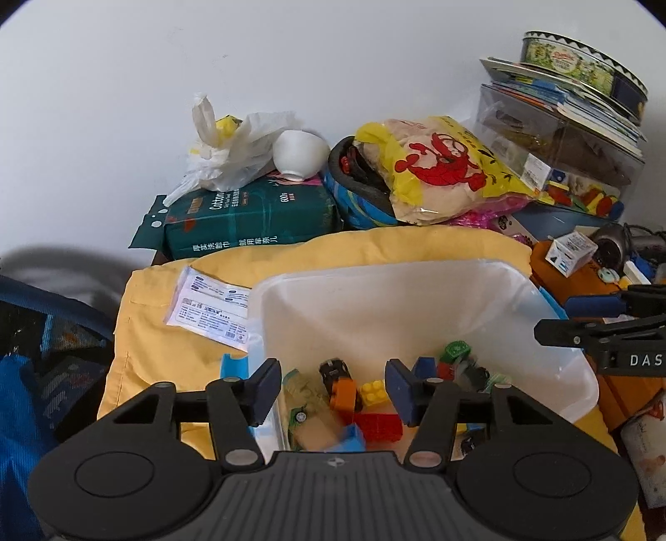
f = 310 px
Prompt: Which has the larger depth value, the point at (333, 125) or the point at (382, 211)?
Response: The point at (333, 125).

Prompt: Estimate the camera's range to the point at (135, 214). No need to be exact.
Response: 0.58 m.

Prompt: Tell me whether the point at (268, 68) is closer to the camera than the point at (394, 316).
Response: No.

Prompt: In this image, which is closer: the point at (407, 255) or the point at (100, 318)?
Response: The point at (407, 255).

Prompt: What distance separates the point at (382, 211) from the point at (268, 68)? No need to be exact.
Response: 0.34 m.

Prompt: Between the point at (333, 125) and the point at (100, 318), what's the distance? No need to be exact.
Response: 0.65 m.

